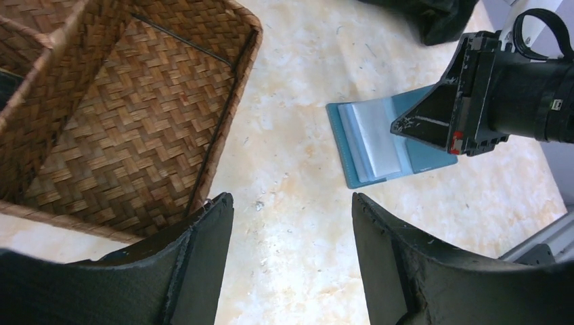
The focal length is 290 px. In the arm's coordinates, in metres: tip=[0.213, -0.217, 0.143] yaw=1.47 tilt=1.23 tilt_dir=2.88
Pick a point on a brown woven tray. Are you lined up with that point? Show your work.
Brown woven tray: at (116, 115)
Spot straight below the gripper: (230, 225)
Offset right in the image ≈ -0.104 m
Offset up in the image ≈ 0.084 m
Image right, in the arm's axes = (cos(yaw), sin(yaw)) = (cos(1.47), sin(1.47)) = (0.101, 0.995)
Image up, in the arm's axes = (-sin(yaw), cos(yaw)) = (-0.995, 0.101)
Move = offset right * image right + offset up * image up = -0.104 * (0.101, 0.995) + 0.084 * (-0.995, 0.101) = (-0.094, -0.095) m
New position = tip + move = (0.213, -0.217) + (-0.094, -0.095) = (0.119, -0.312) m
Distance to move = sqrt((-0.094)^2 + (-0.095)^2) = 0.134 m
Lined up (within 0.02 m)? 0.134 >= 0.02, so no
